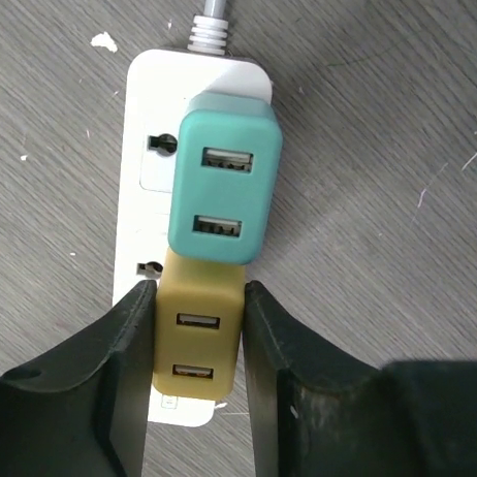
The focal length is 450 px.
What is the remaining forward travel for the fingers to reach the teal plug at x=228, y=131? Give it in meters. Around 0.007 meters
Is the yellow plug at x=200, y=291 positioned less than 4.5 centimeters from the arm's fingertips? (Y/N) Y
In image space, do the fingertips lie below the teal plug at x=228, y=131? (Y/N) Y
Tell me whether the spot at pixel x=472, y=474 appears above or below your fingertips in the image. Below
